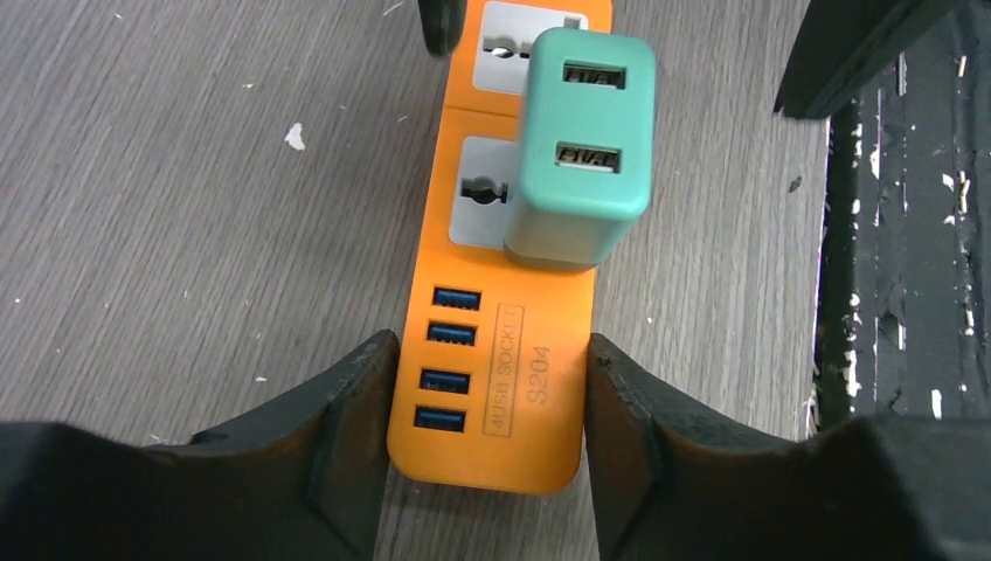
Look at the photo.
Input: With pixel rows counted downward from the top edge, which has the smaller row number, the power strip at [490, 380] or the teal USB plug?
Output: the teal USB plug
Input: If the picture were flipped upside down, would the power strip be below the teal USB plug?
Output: no
